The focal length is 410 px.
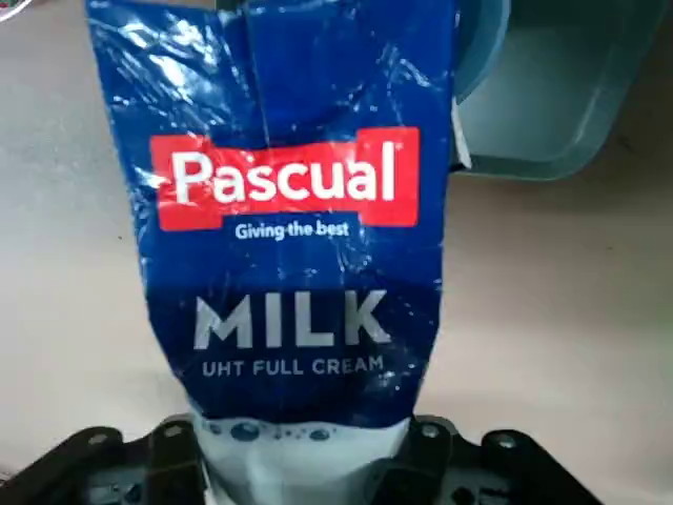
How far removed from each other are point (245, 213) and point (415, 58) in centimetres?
3.8

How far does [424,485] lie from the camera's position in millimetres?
79

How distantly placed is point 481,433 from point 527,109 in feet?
1.195

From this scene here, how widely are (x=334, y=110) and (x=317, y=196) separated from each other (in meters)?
0.014

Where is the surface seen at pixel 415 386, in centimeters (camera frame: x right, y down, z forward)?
(1.5, 2.5, 8.0)

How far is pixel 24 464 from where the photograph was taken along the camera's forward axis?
0.552m

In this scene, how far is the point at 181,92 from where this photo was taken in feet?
0.217

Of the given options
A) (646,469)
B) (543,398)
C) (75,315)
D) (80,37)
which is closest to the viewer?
(80,37)

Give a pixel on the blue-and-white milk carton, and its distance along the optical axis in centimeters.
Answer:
[300,210], 7.0 centimeters

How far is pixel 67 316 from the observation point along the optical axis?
0.399 metres

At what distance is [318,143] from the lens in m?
0.069

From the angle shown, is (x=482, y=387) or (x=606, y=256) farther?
(x=482, y=387)

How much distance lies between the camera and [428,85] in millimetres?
68

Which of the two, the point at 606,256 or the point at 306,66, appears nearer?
the point at 306,66

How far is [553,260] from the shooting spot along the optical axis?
13.30 inches

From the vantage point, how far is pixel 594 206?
310 mm

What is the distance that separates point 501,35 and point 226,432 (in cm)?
16.7

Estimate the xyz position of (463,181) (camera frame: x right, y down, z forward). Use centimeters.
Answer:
(9.3, -5.7, 30.5)
